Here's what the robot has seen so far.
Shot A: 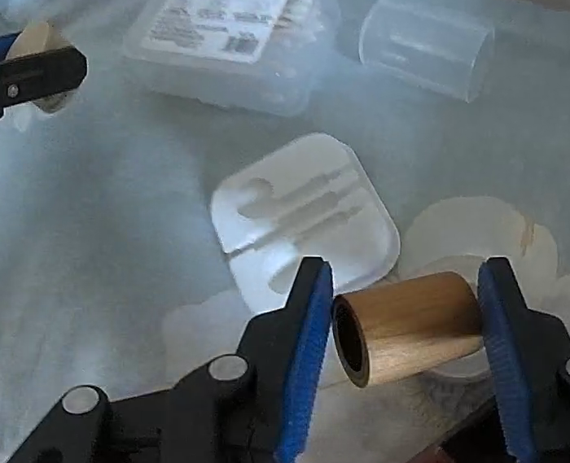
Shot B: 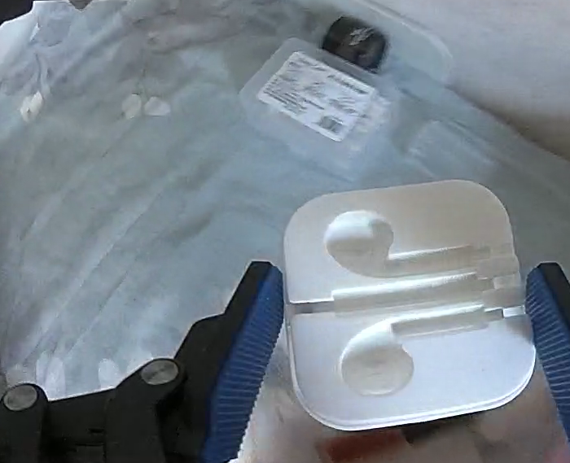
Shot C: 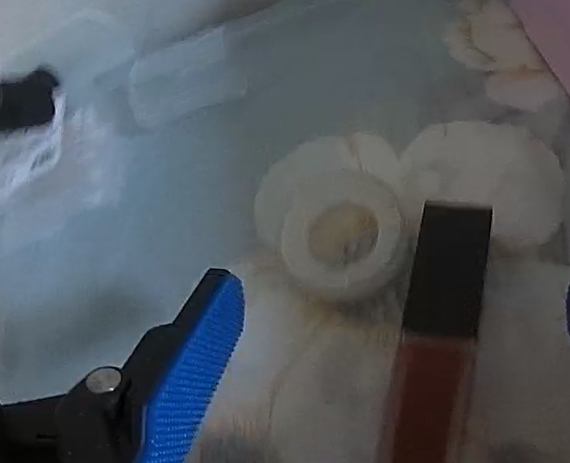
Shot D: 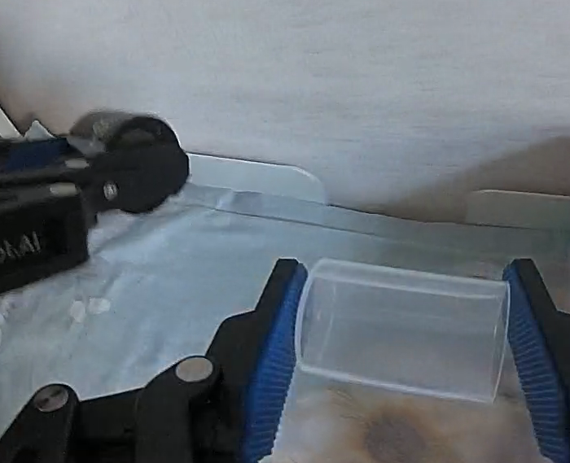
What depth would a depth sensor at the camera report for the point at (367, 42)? 19.8 centimetres
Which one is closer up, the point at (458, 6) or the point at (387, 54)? The point at (458, 6)
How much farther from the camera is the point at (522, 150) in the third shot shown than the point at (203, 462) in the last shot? 5.7 centimetres
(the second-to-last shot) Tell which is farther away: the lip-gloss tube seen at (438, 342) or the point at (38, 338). The point at (38, 338)
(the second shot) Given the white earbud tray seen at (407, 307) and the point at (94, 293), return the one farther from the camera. The point at (94, 293)
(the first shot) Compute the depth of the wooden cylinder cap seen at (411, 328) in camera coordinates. 10.9 centimetres
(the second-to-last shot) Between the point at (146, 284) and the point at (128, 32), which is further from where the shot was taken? The point at (128, 32)
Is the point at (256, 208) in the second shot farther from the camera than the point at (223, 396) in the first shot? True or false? True
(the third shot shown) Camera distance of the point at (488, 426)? 10.6 centimetres
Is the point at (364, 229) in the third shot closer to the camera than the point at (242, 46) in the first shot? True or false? True
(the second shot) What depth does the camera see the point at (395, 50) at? 27.4 centimetres
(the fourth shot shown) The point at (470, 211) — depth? 26.6 centimetres
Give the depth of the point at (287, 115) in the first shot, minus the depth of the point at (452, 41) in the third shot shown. 3.0 centimetres
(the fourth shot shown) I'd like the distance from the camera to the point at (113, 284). 32.9 centimetres
